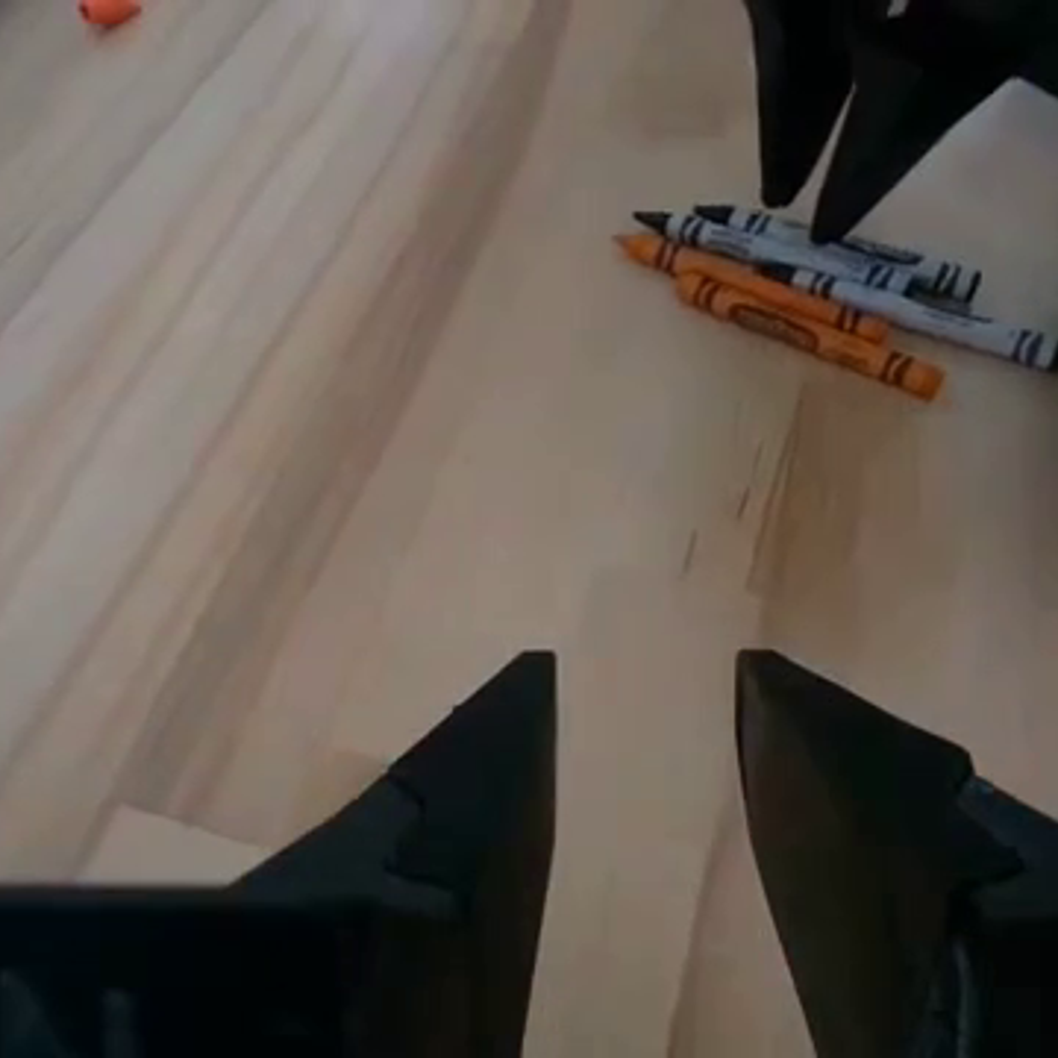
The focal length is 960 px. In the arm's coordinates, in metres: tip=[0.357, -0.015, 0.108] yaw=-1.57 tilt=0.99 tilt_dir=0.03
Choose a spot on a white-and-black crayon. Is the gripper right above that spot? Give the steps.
White-and-black crayon: pixel (985, 336)
Spot straight below the gripper: (653, 946)
Gap right in the picture ≈ 0.103 m
Gap up in the picture ≈ 0.161 m
Picture right, in the arm's axes = (cos(yaw), sin(yaw)) = (cos(-1.57), sin(-1.57)) = (0.001, -1.000)
Picture up, in the arm's axes = (-sin(yaw), cos(yaw)) = (1.000, 0.001)
Move = gap right · picture right + gap up · picture up = 0.103 · (0.001, -1.000) + 0.161 · (1.000, 0.001) = (0.161, -0.103) m
Target = tip + move = (0.357, -0.015) + (0.161, -0.103) = (0.518, -0.118) m
Length of the move = √(0.161² + (-0.103)²) = 0.191 m
Lined up (within 0.02 m)? 0.191 ≥ 0.02, so no
